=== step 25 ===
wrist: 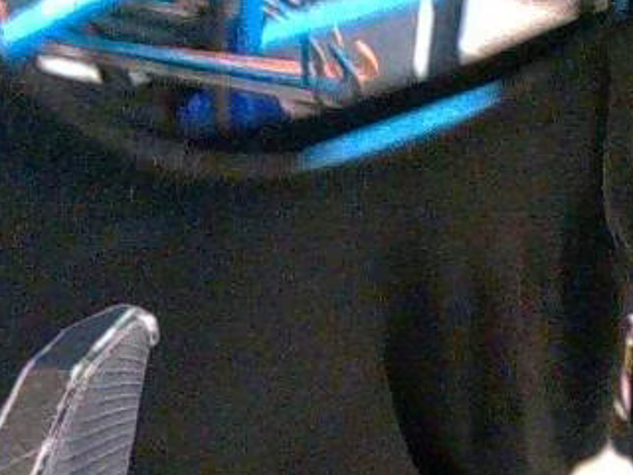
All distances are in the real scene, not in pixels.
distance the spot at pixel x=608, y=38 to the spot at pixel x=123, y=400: 10.6 in
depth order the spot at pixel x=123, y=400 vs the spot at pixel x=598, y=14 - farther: The spot at pixel x=598, y=14
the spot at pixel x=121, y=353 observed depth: 3.9 in
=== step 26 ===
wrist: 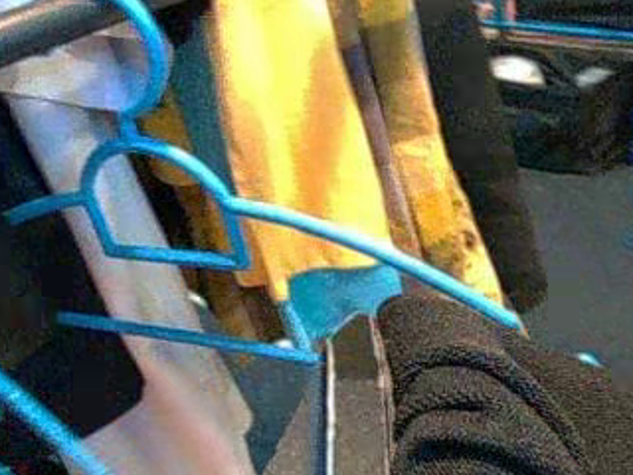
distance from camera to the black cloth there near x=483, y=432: 3.0 in
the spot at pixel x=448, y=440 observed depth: 3.0 in
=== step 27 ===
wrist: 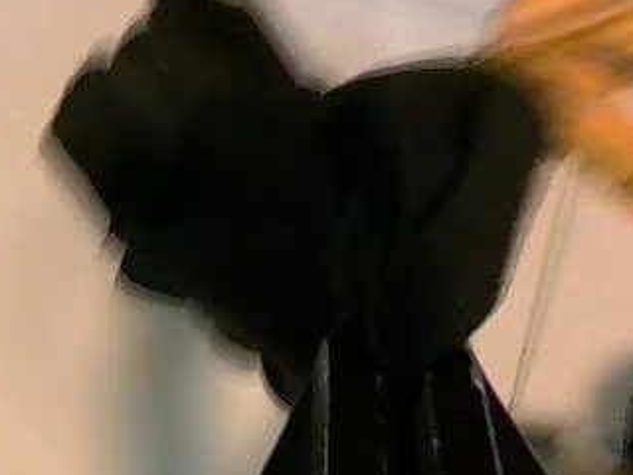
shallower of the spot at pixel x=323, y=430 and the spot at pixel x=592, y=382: The spot at pixel x=323, y=430
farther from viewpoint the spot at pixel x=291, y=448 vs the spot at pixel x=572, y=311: The spot at pixel x=572, y=311
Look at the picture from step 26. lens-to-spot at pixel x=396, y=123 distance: 17.3 in
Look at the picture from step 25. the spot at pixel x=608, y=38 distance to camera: 12.2 in
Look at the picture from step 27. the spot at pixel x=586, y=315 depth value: 26.1 in
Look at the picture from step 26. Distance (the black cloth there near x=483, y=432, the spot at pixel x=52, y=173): 13.3 in
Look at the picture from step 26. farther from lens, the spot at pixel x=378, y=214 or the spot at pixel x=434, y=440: The spot at pixel x=378, y=214
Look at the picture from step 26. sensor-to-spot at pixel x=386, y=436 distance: 3.1 in
